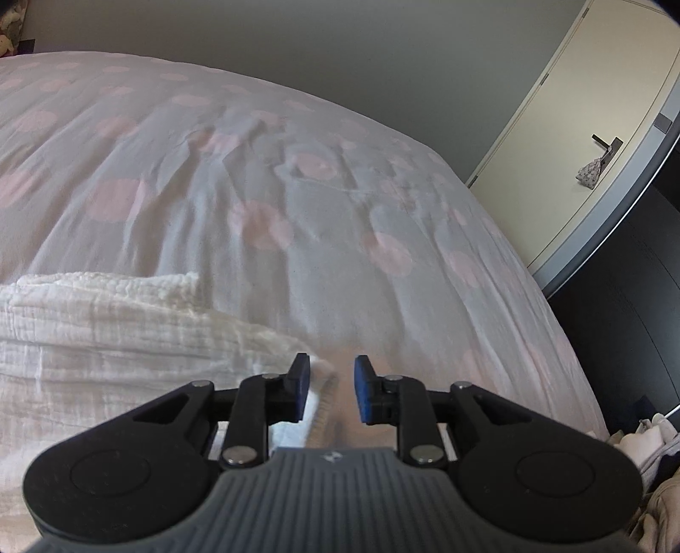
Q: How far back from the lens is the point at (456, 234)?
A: I'd estimate 20.2 in.
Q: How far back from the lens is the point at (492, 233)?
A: I'd estimate 24.9 in.
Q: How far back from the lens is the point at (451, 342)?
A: I'd estimate 12.4 in.
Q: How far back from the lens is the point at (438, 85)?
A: I'd estimate 56.4 in.
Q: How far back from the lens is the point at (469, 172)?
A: I'd estimate 74.6 in.
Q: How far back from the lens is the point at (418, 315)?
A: I'd estimate 12.6 in.
